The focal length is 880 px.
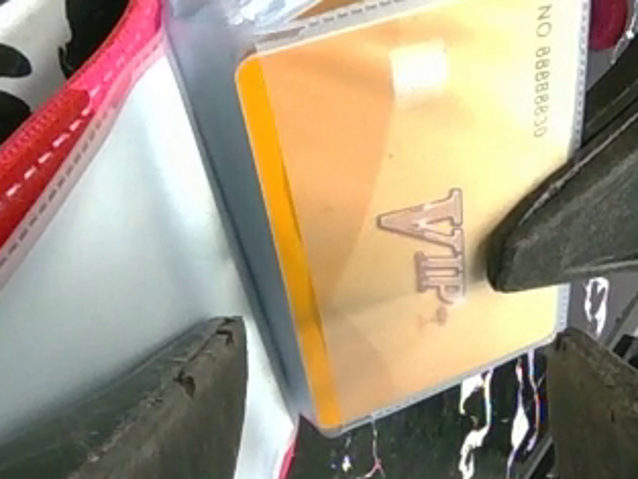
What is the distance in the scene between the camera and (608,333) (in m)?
0.41

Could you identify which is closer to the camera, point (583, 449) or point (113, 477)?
point (113, 477)

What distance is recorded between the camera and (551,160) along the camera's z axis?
151 mm

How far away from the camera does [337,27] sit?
0.13 metres

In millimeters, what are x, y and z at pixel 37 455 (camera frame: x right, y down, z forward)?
(-28, 22, 91)

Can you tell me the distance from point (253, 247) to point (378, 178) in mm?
25

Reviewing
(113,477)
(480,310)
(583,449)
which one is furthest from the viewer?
(480,310)

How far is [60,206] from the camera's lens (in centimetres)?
12.2

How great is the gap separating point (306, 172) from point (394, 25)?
2.7 cm

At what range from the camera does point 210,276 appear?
0.15 meters

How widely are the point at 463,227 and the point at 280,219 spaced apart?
0.03 meters

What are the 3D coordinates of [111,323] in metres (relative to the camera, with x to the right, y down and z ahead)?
(-0.030, 0.012, 0.133)

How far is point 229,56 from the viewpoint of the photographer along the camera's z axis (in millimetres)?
130

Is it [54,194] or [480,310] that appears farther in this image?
[480,310]

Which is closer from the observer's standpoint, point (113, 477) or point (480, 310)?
point (113, 477)

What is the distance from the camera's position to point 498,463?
1.080 ft

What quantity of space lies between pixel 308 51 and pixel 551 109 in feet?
0.14

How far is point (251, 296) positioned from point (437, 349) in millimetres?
39

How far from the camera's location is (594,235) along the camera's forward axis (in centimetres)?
15.7

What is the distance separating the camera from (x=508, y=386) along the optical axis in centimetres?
31.8

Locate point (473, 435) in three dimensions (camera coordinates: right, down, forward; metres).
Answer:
(0.054, 0.068, 0.302)

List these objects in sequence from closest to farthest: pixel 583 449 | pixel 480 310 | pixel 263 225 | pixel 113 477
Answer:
pixel 113 477 → pixel 583 449 → pixel 263 225 → pixel 480 310

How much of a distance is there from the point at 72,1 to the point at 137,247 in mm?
38
